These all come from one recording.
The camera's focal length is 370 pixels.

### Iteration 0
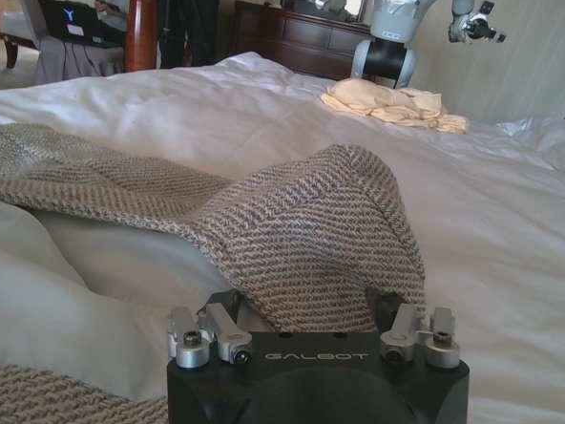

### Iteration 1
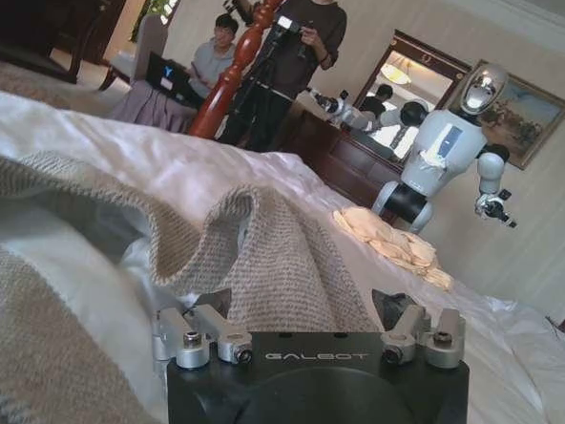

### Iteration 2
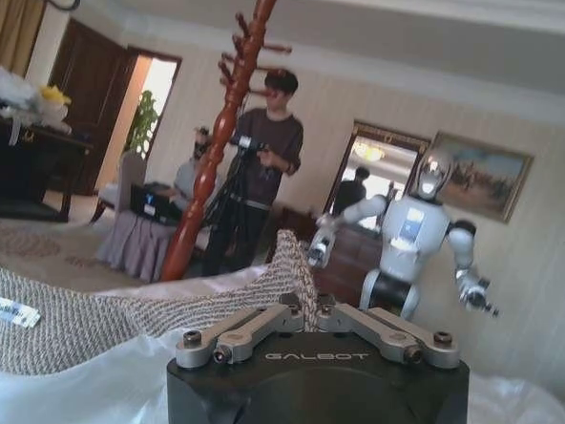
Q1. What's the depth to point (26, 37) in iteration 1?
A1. 320.5 centimeters

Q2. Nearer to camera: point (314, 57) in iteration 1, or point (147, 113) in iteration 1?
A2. point (314, 57) in iteration 1

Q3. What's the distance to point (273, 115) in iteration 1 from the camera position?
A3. 236.6 centimeters

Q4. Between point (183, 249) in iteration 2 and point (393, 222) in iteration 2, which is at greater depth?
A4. point (393, 222) in iteration 2

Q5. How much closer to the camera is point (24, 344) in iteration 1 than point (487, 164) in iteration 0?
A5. 52.7 centimeters

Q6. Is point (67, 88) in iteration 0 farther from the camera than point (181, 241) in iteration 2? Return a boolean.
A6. false

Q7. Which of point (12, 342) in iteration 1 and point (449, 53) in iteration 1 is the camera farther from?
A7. point (449, 53) in iteration 1

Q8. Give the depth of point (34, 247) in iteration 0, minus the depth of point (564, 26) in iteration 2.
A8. -202.3 centimeters

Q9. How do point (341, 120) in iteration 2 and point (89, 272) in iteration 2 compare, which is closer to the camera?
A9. point (89, 272) in iteration 2

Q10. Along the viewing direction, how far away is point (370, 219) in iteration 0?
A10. 22.7 centimeters

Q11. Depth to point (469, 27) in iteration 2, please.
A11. 253.6 centimeters

